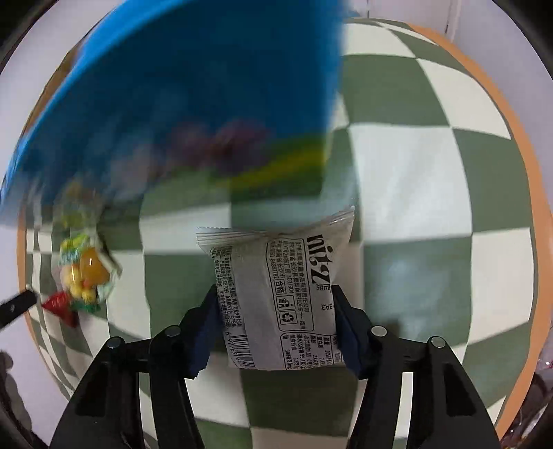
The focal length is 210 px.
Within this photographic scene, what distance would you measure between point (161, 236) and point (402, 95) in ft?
0.671

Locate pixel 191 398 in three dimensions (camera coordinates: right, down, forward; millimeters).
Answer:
(-70, 138, 133)

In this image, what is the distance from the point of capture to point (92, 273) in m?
0.147

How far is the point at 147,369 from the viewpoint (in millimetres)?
62

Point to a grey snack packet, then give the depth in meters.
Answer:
[280,297], 0.094 meters

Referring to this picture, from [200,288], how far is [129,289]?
0.081 meters

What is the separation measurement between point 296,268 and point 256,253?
0.063 feet

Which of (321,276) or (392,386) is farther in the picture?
(321,276)

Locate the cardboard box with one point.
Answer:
(194, 86)

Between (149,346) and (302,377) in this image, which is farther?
(302,377)

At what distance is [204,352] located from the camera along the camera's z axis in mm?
78

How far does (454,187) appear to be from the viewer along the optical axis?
9.5cm

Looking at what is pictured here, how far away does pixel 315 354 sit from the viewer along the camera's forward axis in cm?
9.1

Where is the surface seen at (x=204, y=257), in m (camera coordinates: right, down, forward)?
(-0.046, 0.015, 0.136)

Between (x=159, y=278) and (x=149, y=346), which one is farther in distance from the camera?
(x=159, y=278)

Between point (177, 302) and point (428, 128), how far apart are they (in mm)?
212

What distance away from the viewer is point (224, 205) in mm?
134

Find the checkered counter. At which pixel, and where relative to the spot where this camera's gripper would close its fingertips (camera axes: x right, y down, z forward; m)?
(415, 190), offset (0.081, -0.062, -0.026)

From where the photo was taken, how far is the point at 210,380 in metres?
0.129

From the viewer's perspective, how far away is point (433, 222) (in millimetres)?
99
